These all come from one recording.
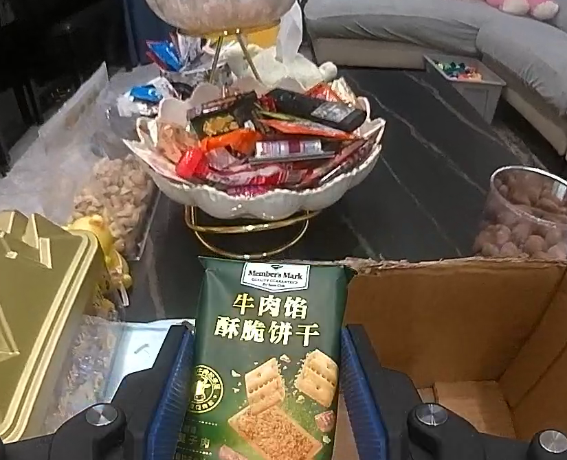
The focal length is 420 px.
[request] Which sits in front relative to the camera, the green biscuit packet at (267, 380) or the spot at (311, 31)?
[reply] The green biscuit packet at (267, 380).
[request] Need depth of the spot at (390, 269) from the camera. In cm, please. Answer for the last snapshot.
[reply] Roughly 23.5 centimeters.
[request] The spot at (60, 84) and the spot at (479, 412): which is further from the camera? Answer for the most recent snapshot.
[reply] The spot at (60, 84).
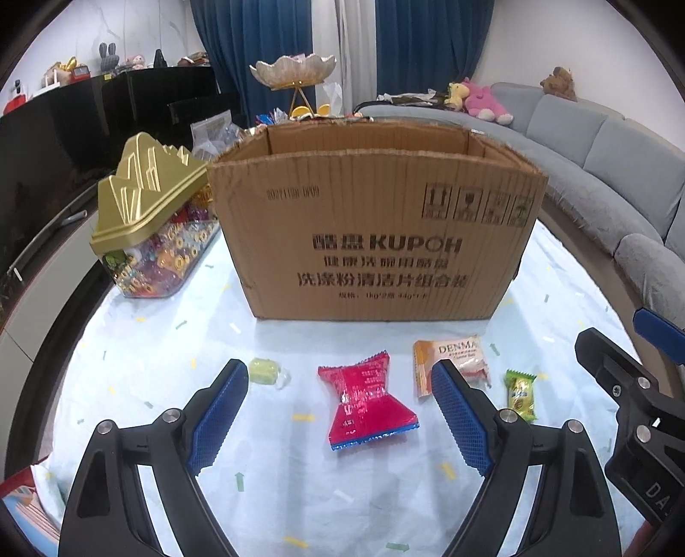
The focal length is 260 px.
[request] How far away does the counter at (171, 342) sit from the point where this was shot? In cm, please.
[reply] Roughly 22.6 centimeters.
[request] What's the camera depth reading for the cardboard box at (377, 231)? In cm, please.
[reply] Roughly 16.7 centimeters.
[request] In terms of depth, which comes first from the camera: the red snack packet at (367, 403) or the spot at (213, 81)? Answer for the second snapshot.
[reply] The red snack packet at (367, 403).
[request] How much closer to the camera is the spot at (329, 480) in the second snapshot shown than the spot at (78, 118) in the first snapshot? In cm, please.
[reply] 28.8 centimeters.
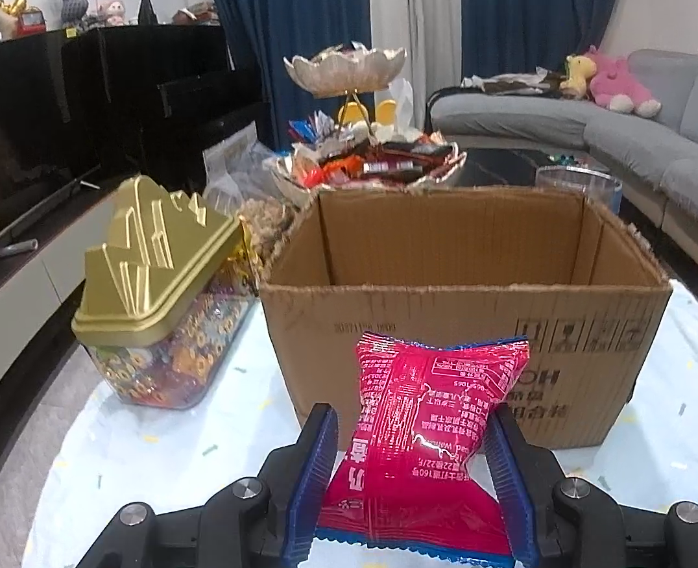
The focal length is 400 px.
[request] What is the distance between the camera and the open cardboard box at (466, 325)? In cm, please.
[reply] Roughly 19.8 centimeters.
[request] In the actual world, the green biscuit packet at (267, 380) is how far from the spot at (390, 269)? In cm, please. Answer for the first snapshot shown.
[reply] Roughly 14.2 centimeters.
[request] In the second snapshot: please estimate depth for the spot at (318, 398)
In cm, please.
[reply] Roughly 18.7 centimeters.
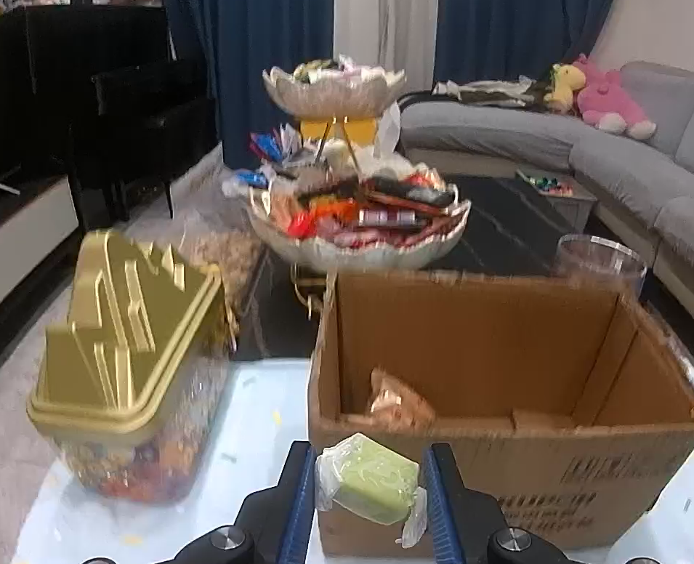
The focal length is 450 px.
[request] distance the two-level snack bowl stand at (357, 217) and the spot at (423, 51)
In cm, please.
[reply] Roughly 231.4 centimeters.
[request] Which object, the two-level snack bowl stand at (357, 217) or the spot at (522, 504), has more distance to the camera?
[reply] The two-level snack bowl stand at (357, 217).
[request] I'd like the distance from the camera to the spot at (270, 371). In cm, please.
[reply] Roughly 45.3 centimeters.
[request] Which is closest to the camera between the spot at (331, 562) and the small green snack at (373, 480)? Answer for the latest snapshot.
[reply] The small green snack at (373, 480).
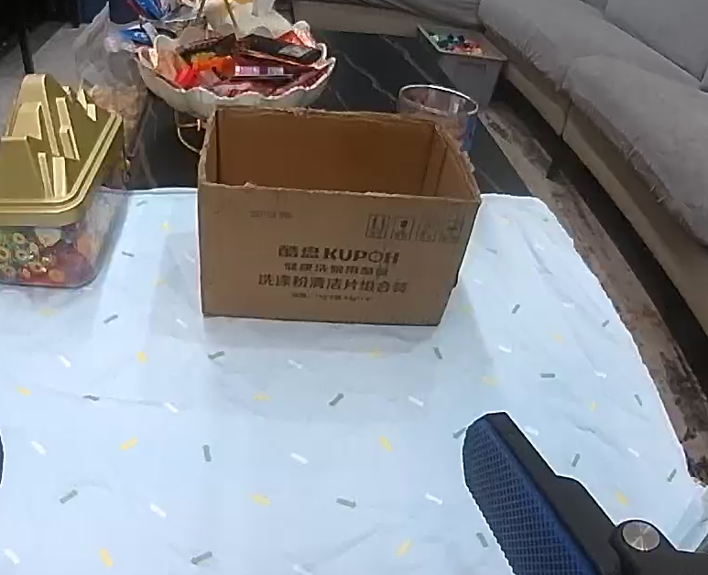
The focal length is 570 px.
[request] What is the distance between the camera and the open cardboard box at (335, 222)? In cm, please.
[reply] Roughly 45.6 centimeters.
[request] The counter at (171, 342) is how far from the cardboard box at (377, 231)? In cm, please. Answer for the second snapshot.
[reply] Roughly 22.5 centimeters.
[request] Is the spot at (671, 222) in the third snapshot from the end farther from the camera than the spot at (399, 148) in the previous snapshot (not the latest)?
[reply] No.
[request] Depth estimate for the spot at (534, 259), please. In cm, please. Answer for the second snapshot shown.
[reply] Roughly 29.3 centimeters.
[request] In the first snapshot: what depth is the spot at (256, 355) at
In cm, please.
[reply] Roughly 11.5 centimeters.
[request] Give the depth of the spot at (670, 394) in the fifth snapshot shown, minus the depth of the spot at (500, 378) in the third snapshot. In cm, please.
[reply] 97.4 centimeters.
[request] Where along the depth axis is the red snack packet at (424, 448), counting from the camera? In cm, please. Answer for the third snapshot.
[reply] Roughly 8.8 centimeters.
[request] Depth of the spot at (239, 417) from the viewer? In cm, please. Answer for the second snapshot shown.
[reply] Roughly 17.5 centimeters.
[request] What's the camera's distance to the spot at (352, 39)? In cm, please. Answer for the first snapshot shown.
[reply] Roughly 165.6 centimeters.
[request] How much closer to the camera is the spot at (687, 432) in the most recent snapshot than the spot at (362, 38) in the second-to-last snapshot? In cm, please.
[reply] 125.3 centimeters.
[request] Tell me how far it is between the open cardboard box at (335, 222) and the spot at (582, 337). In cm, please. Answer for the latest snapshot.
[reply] Roughly 31.0 centimeters.
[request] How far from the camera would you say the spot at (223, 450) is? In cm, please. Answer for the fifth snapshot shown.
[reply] Roughly 42.1 centimeters.
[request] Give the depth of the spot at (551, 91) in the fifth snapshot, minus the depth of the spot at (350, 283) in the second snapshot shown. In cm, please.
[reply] 138.9 centimeters.
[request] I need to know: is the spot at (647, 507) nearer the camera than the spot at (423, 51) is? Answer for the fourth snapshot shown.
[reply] Yes.
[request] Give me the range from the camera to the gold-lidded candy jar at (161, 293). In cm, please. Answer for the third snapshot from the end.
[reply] Roughly 31.7 centimeters.
